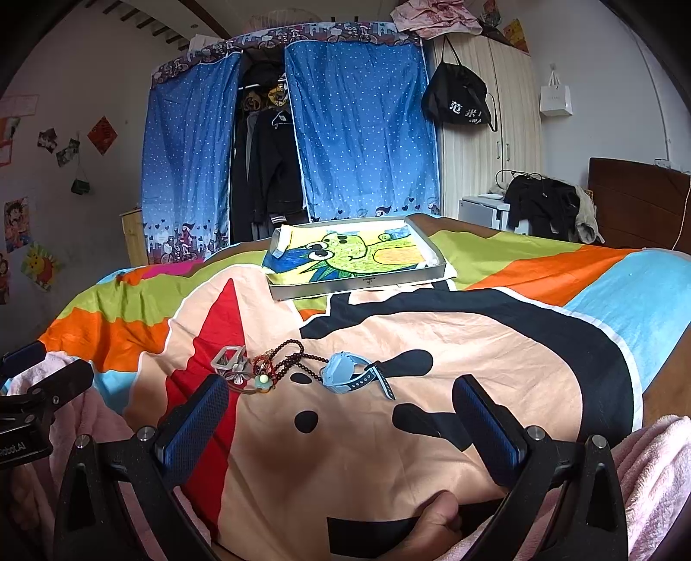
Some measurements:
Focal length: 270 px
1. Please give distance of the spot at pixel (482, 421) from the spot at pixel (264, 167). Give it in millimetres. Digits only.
1326
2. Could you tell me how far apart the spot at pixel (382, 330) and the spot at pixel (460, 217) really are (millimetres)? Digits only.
1074
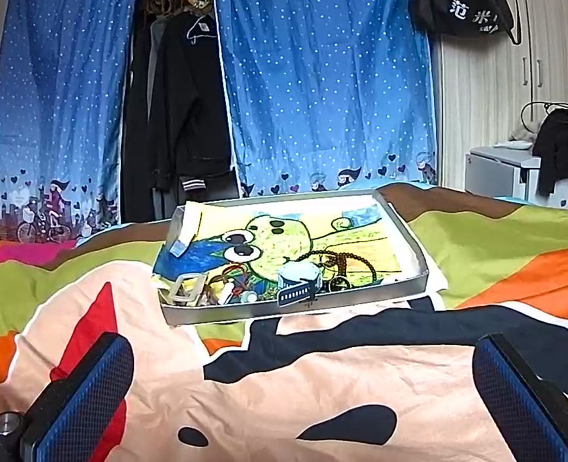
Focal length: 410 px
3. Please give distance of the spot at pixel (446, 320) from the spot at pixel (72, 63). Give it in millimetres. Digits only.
1375
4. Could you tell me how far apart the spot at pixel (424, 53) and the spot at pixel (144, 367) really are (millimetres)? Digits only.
1203
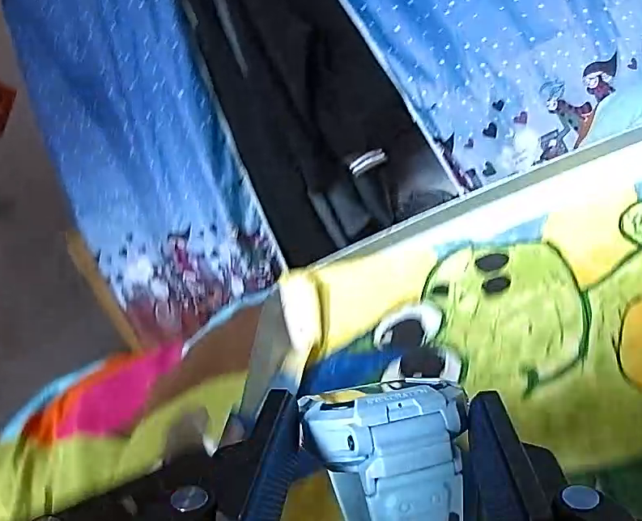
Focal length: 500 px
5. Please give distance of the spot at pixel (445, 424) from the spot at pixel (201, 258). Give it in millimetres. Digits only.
1183
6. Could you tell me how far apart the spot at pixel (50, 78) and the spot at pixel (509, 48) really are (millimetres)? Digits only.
1175
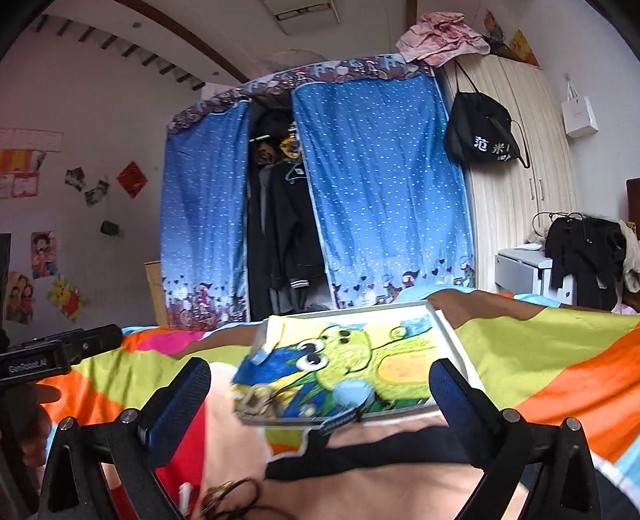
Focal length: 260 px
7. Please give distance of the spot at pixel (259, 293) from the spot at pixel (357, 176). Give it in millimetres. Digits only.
709
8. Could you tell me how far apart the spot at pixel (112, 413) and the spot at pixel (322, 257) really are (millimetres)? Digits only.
1051
